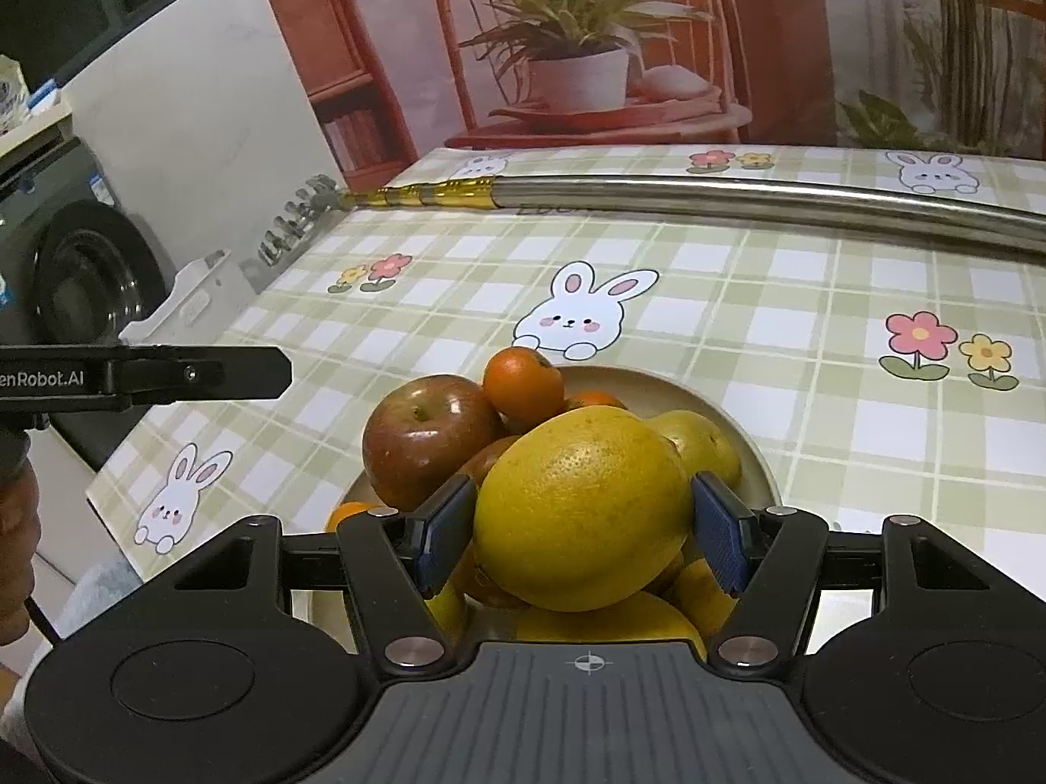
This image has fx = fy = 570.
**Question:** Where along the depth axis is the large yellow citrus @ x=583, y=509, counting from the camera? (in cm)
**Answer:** about 12.0 cm

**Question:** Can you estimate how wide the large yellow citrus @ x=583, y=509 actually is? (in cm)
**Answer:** about 5.4 cm

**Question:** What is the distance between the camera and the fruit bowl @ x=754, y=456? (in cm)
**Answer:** about 21.6 cm

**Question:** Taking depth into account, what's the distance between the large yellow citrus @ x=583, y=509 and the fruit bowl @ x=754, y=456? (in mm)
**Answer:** about 117 mm

